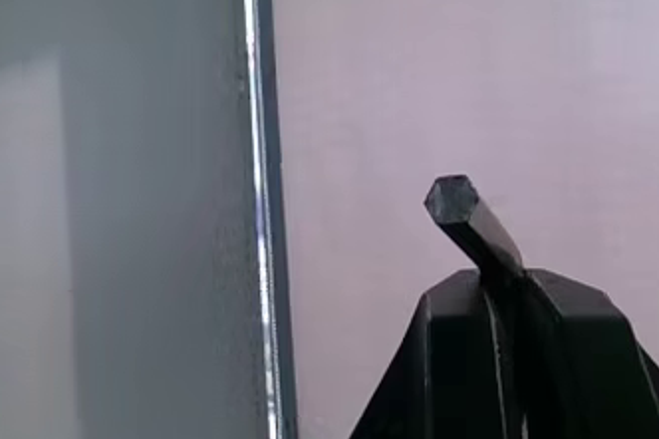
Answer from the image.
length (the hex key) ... 0.014 m
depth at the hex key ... 0.081 m
